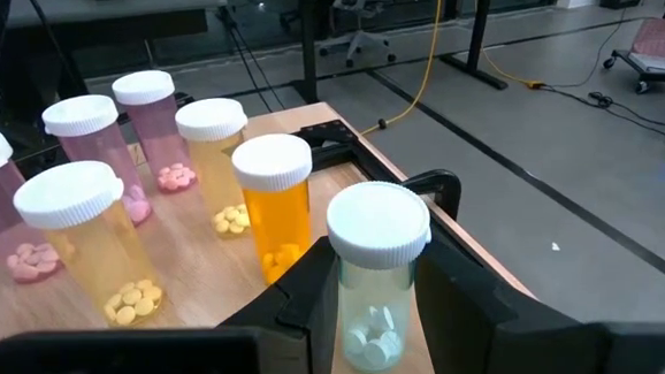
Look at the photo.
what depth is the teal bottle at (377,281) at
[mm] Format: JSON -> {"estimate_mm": 96}
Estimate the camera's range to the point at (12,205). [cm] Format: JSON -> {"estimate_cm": 14.4}
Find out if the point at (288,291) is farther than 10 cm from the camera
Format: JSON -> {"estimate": false}
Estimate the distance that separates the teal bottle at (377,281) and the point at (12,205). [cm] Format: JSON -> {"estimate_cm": 14.3}
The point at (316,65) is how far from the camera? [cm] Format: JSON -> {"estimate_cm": 310.2}
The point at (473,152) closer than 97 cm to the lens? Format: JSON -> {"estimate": false}
